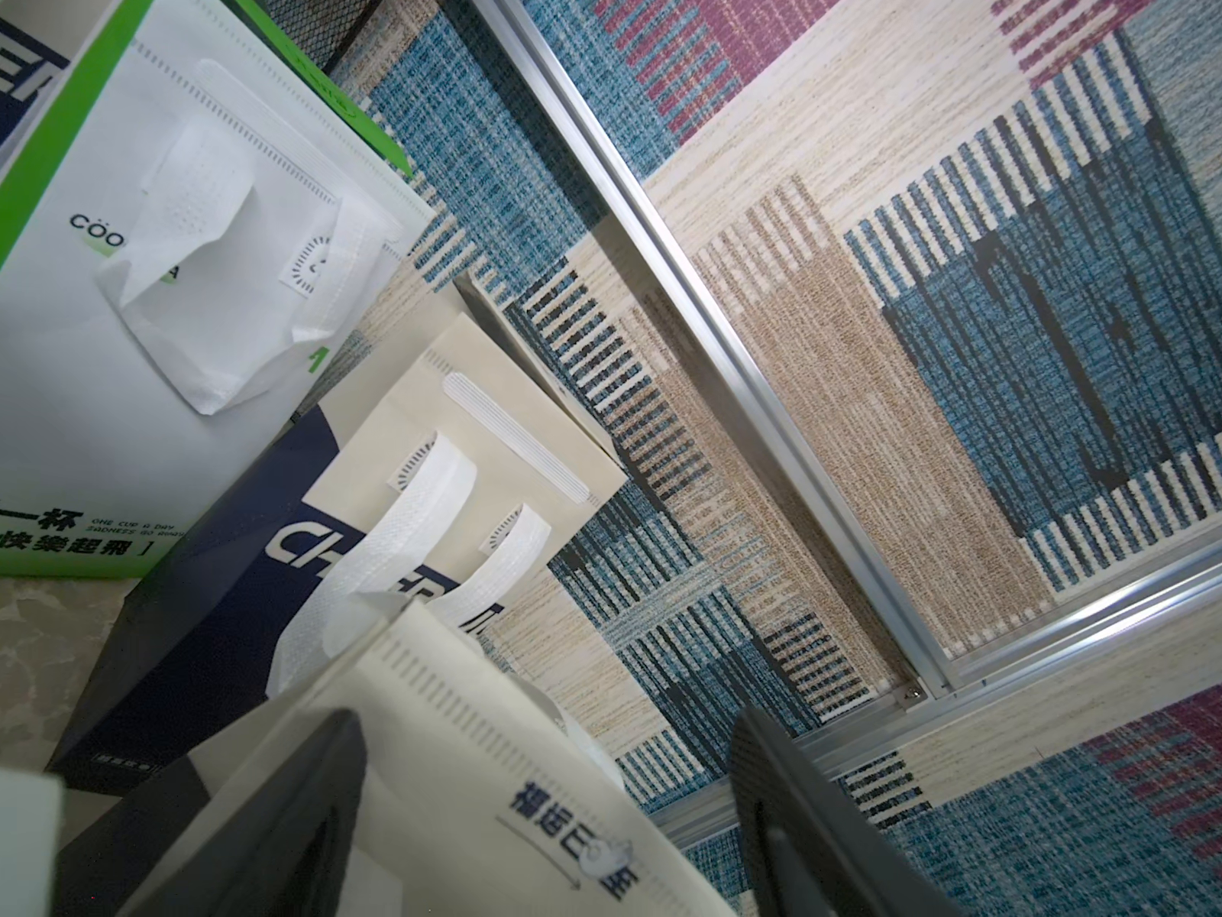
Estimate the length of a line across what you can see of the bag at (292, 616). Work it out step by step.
Actual size: about 26.9 cm
Endpoints: (107, 792), (537, 385)
Apparent size = sqrt((537 - 107)^2 + (792 - 385)^2) = 592 px
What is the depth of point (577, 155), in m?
0.42
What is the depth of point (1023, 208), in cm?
41.6
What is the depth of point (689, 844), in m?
0.61
